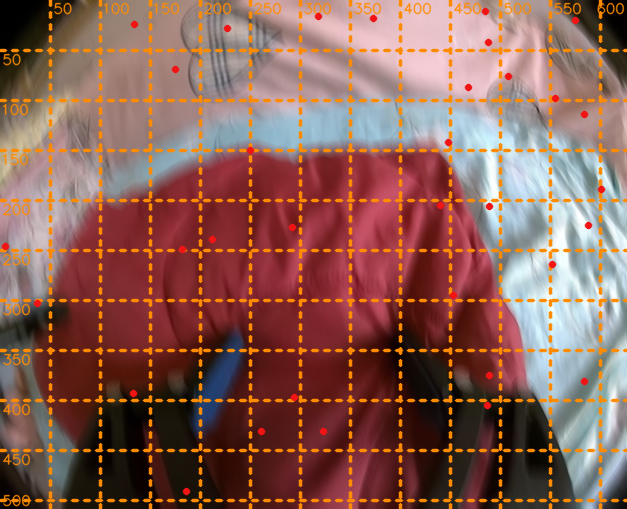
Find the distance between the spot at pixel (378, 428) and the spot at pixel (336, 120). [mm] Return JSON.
{"result_mm": 411}

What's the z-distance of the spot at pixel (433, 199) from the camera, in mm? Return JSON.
{"result_mm": 128}

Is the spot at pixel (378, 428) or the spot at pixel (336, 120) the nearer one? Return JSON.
{"result": "spot at pixel (378, 428)"}

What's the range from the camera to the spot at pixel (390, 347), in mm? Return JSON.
{"result_mm": 102}

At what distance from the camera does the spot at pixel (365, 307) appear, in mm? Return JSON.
{"result_mm": 107}

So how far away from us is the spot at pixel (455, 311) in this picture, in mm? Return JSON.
{"result_mm": 101}

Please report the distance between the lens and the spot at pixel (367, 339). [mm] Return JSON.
{"result_mm": 104}

